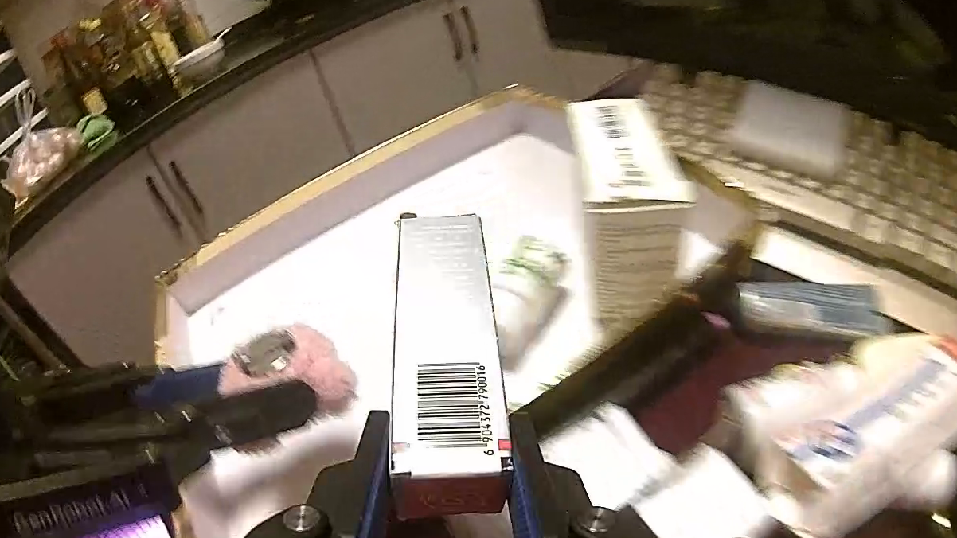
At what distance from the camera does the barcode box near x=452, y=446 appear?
9.9 cm
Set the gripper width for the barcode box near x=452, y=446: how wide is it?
2.5 cm
